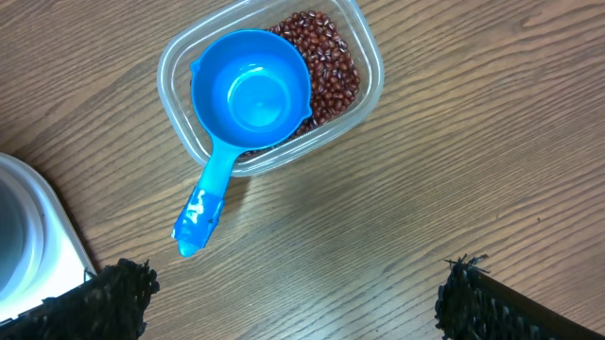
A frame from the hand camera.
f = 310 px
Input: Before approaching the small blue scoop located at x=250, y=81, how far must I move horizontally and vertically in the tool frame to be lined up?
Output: left by 4.3 cm and up by 3.0 cm
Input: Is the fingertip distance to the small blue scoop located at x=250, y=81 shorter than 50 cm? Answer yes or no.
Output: yes
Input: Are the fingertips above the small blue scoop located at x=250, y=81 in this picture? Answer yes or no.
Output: no
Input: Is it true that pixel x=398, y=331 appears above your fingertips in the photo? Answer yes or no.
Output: no
